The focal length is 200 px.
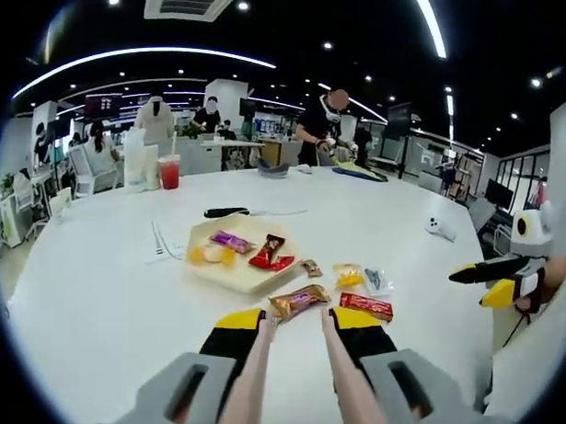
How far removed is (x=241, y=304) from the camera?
24.6 centimetres

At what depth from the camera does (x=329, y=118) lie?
1.485 metres

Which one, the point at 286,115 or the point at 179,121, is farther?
the point at 286,115

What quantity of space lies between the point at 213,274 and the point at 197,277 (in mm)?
33

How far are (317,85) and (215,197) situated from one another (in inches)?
210.29

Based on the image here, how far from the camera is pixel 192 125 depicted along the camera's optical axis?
2621 mm

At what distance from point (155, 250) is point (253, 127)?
153.51 inches

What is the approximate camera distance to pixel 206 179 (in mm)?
811

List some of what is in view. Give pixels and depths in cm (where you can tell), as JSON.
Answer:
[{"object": "gold-brown wrapper", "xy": [299, 301], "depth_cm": 24.2}, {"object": "fork", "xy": [158, 240], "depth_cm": 35.5}, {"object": "yellow packet", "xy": [349, 275], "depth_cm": 28.9}, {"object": "black-handled knife", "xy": [227, 212]}, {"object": "purple packet", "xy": [231, 242], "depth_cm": 34.8}, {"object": "clear packet", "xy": [376, 280]}]

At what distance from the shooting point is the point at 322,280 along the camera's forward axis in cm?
30.8

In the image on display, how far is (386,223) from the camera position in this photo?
0.571 meters

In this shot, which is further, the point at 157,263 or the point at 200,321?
the point at 157,263

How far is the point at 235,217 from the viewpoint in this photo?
42.2 centimetres

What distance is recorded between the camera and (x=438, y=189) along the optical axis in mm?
3792

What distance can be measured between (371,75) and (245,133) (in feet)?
10.667

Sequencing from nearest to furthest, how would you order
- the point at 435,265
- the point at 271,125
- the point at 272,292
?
the point at 272,292 < the point at 435,265 < the point at 271,125

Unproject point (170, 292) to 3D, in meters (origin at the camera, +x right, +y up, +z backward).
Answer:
(-0.172, -0.119, -0.240)

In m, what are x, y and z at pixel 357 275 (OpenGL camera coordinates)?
(0.121, -0.103, -0.288)
